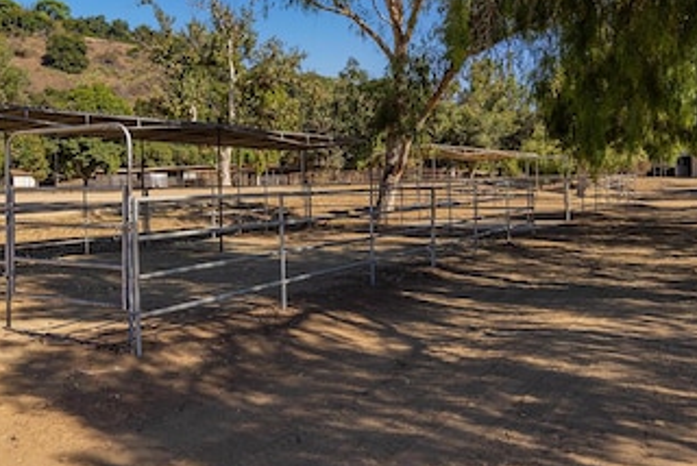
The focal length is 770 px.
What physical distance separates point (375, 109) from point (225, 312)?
416 inches

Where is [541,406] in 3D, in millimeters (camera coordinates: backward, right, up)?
(-5146, 1242, -1116)

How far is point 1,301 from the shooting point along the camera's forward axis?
9.15 m

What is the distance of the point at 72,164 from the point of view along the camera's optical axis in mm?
62336

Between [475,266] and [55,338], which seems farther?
[475,266]

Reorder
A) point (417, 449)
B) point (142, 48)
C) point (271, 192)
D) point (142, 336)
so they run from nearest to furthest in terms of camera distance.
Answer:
point (417, 449) < point (142, 336) < point (271, 192) < point (142, 48)

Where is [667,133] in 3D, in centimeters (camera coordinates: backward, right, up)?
(-1291, 522, 165)

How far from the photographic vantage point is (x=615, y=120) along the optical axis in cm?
1054

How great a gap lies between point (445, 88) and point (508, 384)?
12620 mm

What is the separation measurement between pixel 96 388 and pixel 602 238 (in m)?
15.0

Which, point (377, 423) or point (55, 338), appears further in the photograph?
point (55, 338)

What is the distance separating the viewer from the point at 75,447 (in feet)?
14.4

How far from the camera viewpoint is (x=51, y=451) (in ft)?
14.2

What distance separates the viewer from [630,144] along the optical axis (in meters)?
10.6

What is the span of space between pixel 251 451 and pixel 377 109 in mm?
13909

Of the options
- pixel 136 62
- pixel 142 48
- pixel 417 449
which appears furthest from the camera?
pixel 136 62

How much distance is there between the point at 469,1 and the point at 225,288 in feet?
16.0

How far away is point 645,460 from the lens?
13.7 feet

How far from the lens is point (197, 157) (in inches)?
2852

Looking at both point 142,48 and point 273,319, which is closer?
point 273,319

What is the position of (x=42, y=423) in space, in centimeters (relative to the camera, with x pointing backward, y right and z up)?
(-474, -190, -117)

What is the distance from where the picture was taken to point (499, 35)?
8.92 m

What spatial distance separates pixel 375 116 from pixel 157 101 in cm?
2279
